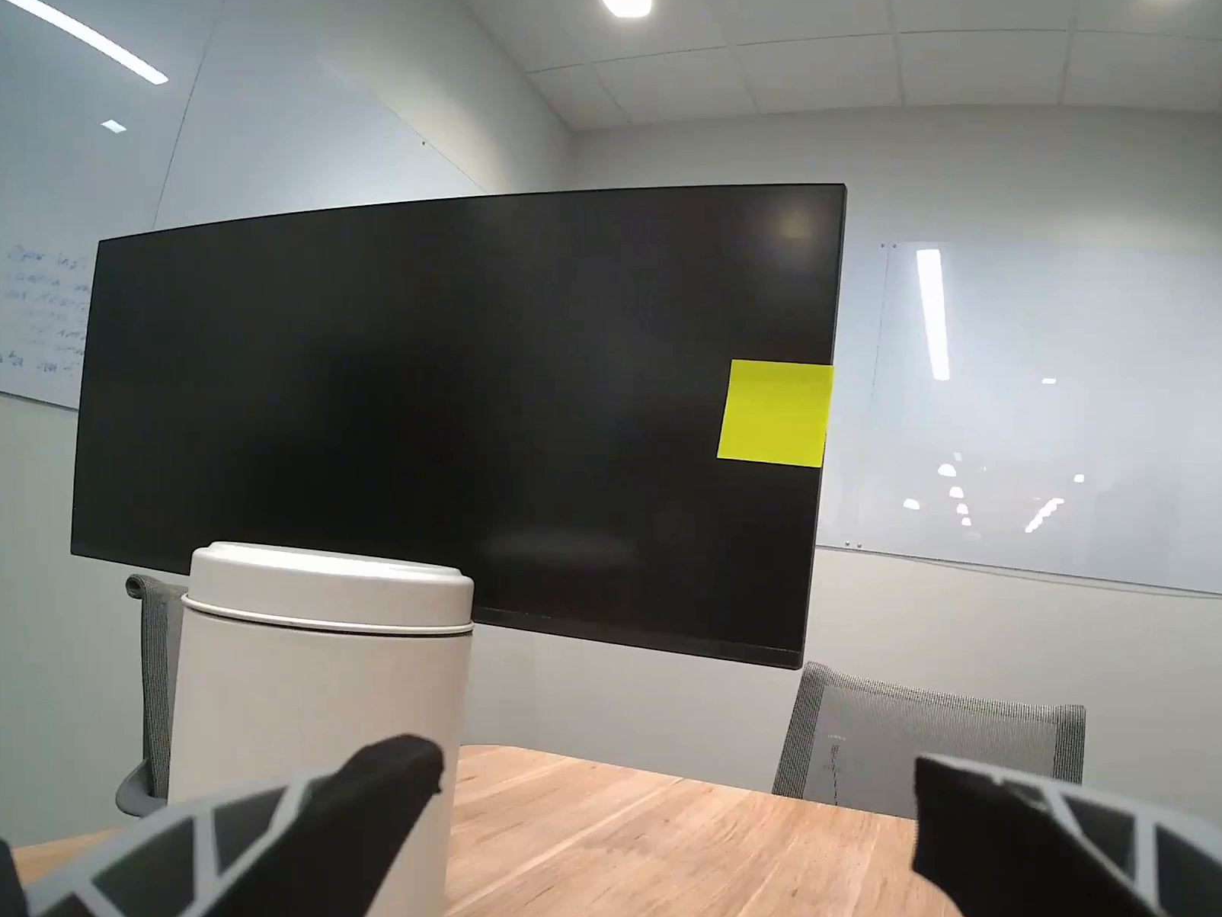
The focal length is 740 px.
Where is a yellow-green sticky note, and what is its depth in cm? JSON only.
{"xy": [772, 409], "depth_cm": 53.7}
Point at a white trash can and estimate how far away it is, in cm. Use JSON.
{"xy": [317, 690], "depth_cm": 37.2}
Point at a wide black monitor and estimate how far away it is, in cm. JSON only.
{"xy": [447, 409], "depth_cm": 61.4}
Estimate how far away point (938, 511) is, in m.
2.724
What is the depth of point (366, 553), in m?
0.642
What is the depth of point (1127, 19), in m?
2.087
